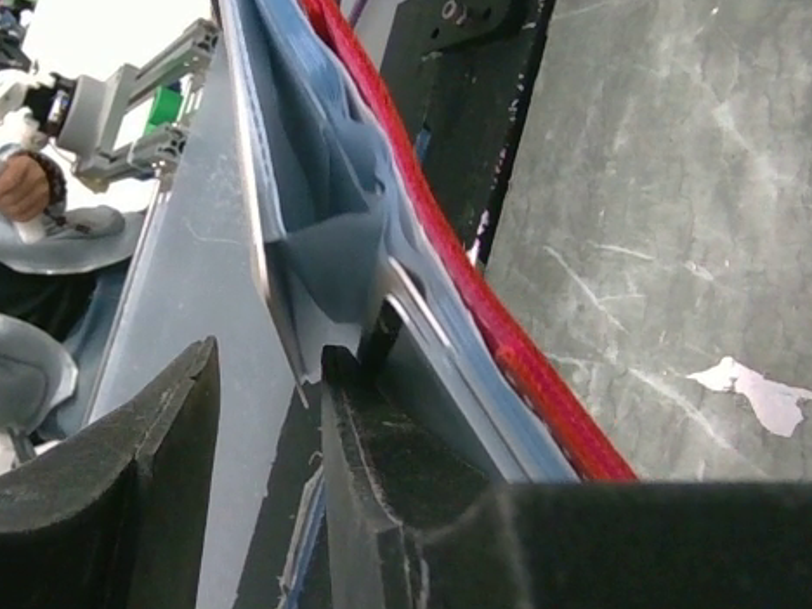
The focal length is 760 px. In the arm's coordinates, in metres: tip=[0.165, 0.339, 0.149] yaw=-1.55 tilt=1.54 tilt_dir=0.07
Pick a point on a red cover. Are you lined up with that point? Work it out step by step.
Red cover: pixel (333, 32)
Going straight down, the gripper lands at: (705, 496)
Offset right in the picture ≈ 0.057 m (measured parallel to the ground, though from here the point appears left of the landing spot)
Offset up in the picture ≈ 0.023 m
Picture right, in the arm's axes = (cos(yaw), sin(yaw)) = (cos(-1.55), sin(-1.55)) = (0.021, -1.000)
Picture up, in the arm's axes = (-sin(yaw), cos(yaw)) = (1.000, 0.021)
Move = offset right * picture right + offset up * picture up = 0.057 * (0.021, -1.000) + 0.023 * (1.000, 0.021) = (0.024, -0.057) m
New position = tip + move = (0.165, 0.339) + (0.024, -0.057) = (0.189, 0.282) m
Distance to move = sqrt(0.024^2 + (-0.057)^2) = 0.062 m
Lined up (within 0.02 m)? 0.062 >= 0.02, so no
